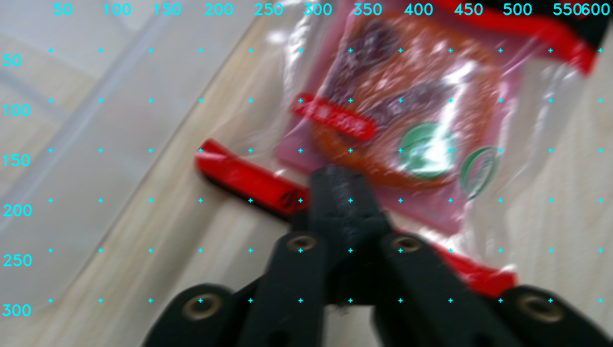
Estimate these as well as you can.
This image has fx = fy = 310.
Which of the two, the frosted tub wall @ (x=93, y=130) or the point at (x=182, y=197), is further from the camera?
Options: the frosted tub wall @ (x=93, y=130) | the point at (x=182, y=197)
the point at (x=182, y=197)

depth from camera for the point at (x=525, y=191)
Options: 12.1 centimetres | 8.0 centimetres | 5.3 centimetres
12.1 centimetres

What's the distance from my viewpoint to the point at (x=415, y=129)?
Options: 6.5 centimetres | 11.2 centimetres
11.2 centimetres

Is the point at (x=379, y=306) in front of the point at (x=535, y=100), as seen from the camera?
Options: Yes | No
Yes

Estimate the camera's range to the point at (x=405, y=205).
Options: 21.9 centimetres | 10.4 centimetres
10.4 centimetres

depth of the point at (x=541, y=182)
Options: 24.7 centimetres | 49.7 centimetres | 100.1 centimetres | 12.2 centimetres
12.2 centimetres

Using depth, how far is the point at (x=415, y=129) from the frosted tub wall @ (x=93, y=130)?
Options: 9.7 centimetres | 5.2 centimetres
9.7 centimetres

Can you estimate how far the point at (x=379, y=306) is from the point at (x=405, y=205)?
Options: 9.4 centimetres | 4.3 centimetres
4.3 centimetres

